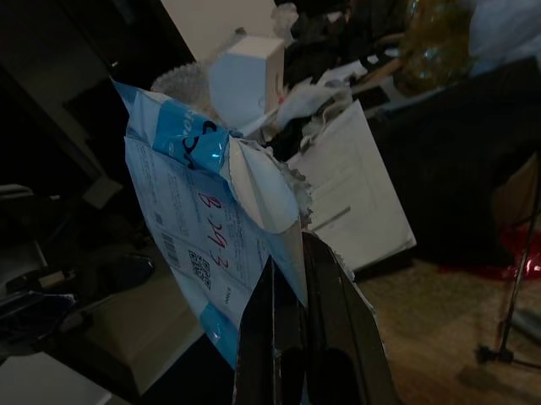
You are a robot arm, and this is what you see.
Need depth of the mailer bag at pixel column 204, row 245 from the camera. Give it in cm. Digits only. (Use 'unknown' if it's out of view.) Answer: 15.2
